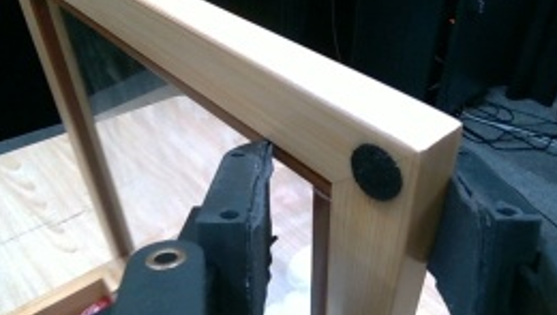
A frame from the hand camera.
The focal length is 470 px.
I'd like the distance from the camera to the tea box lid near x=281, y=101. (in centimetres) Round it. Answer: 9 centimetres
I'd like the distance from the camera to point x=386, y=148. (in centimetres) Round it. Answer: 8 centimetres
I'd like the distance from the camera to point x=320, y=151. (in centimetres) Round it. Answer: 9 centimetres
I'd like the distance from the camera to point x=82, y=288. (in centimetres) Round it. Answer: 33 centimetres
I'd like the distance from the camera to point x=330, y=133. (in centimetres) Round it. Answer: 9 centimetres
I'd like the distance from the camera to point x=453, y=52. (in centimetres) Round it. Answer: 156 centimetres
